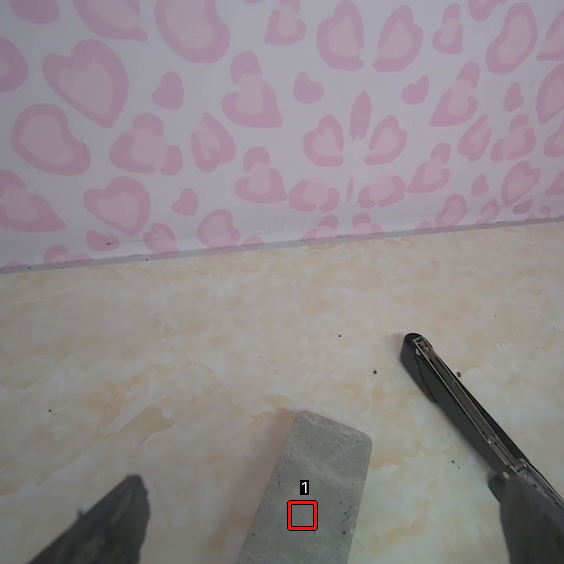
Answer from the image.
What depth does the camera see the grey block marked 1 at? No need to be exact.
10 inches
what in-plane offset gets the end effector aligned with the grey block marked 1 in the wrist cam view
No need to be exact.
left: 0 inches and down: 6 inches
